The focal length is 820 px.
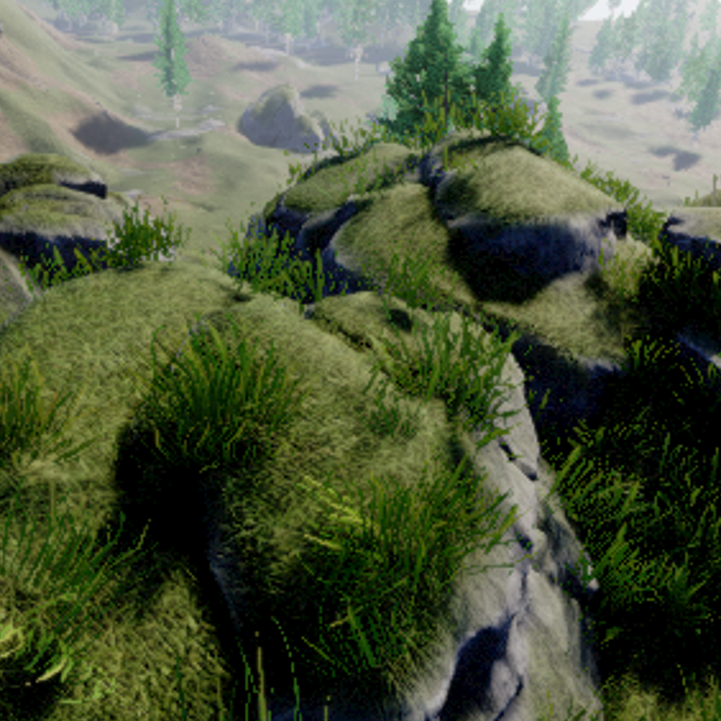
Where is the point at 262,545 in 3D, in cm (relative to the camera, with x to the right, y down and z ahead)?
(-52, 100, 444)

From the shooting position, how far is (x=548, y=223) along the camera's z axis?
9.16 metres

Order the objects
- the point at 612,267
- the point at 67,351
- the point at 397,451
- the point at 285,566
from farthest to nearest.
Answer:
the point at 612,267 > the point at 67,351 > the point at 397,451 > the point at 285,566

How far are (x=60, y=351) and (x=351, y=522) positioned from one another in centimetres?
268

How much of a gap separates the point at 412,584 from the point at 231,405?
1584mm

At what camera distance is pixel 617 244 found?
10.9 meters

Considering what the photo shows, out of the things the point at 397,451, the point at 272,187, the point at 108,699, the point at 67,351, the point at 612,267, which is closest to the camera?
the point at 108,699

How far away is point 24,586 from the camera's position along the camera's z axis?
158 inches

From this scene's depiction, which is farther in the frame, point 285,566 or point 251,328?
point 251,328

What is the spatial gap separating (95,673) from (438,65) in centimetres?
3520

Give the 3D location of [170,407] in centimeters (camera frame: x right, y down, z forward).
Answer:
(-106, 27, 468)

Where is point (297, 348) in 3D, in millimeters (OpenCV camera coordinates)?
(-436, -78, 5956)

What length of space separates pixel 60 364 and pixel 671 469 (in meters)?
5.71

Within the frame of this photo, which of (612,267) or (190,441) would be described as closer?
(190,441)

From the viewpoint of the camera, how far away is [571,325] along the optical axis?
347 inches

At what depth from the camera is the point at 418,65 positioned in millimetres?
41536

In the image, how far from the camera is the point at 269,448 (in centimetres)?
474

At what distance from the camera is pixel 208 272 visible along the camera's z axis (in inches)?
324

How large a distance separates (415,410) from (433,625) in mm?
1829

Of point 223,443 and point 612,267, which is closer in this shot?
point 223,443

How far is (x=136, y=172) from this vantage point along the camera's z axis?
7871 centimetres

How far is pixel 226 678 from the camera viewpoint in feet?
13.3

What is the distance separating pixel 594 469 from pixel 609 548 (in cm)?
105
